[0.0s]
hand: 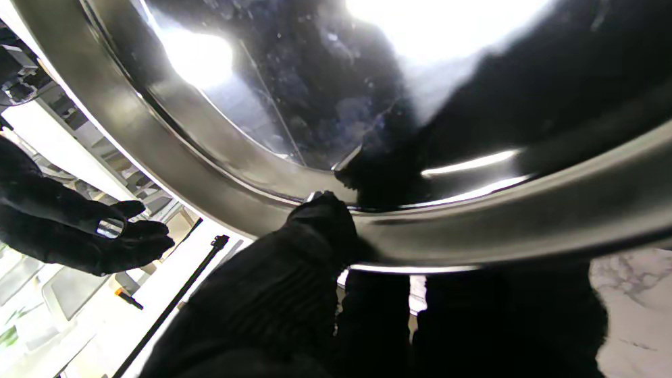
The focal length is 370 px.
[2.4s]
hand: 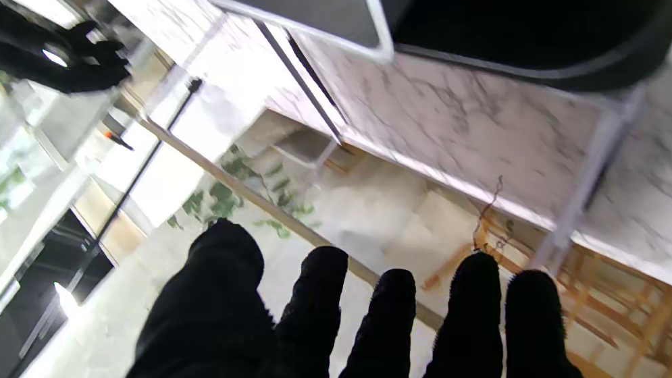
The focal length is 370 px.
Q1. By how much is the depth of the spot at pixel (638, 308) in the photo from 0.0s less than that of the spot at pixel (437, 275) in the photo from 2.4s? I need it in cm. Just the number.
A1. 55

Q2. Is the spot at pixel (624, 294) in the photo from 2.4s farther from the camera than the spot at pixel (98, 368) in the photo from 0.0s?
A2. no

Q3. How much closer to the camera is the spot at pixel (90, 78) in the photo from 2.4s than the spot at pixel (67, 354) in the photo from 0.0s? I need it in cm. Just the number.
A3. 84

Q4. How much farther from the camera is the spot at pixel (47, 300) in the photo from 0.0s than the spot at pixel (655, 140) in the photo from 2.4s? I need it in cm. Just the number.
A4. 121

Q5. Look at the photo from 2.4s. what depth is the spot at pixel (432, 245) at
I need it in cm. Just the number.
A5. 83

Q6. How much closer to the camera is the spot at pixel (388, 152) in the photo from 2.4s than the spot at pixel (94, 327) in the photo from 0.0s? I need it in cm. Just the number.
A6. 69

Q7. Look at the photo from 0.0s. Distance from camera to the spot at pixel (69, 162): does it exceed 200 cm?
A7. no

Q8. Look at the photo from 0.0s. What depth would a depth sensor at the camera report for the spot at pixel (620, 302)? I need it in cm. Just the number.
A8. 25

